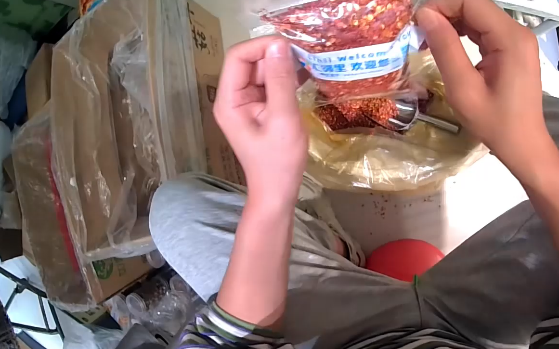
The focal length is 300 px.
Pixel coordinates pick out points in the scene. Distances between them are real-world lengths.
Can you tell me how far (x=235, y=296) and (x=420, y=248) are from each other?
21.69 inches

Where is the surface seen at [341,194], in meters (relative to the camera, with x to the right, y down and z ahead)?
(0.151, 0.049, 0.709)

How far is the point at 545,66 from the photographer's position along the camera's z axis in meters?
0.51

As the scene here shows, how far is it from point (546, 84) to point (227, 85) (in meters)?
0.81

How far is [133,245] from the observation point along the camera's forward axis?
0.51 m

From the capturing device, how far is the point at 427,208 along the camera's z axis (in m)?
0.64

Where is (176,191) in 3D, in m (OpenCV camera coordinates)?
(-0.122, 0.018, 0.333)

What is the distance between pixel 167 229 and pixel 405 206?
1.800 feet

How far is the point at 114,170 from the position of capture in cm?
68.6

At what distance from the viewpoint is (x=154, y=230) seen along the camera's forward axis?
337 millimetres

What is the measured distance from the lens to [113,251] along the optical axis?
1.733 feet

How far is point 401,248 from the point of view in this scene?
0.70m

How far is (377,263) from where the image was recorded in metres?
0.74

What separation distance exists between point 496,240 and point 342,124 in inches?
17.61

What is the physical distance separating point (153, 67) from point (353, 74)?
15.75 inches

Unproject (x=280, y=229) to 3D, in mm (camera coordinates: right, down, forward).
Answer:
(1, 47, 254)

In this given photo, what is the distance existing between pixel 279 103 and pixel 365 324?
34.1 centimetres

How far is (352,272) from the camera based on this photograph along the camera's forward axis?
1.263ft
